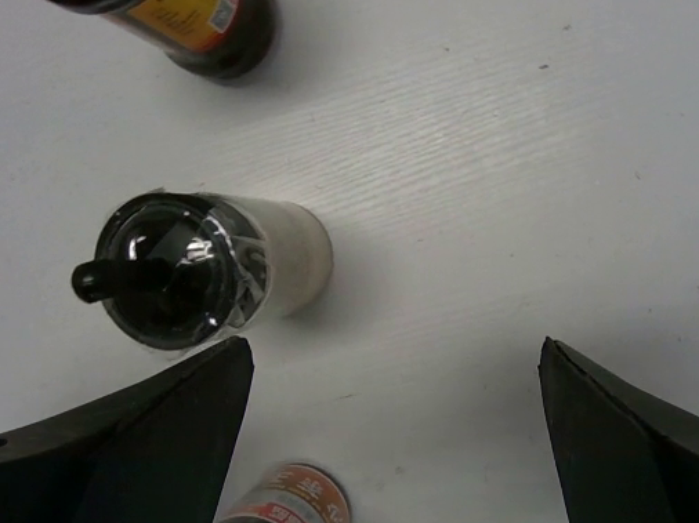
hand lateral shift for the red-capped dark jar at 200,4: left: 8.9 cm
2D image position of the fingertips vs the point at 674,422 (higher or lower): higher
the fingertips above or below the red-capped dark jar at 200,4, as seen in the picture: below
